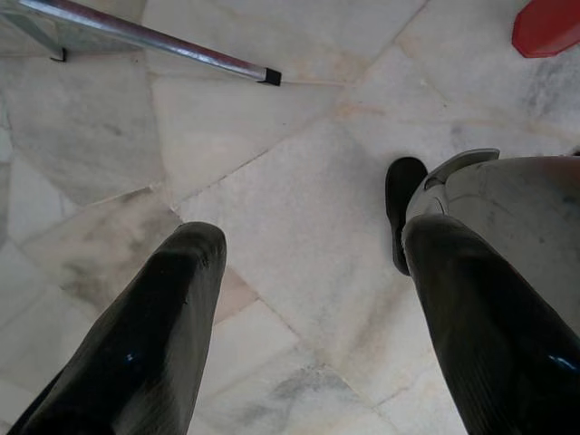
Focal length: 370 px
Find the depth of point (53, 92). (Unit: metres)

Around 0.677m

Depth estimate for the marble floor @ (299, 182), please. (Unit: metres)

Around 0.639m

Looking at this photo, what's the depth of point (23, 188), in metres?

Around 0.726m

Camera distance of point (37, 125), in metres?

Around 0.695m

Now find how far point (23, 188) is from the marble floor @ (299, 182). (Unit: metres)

Around 0.552m

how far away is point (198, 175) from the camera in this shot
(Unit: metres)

Around 0.662m

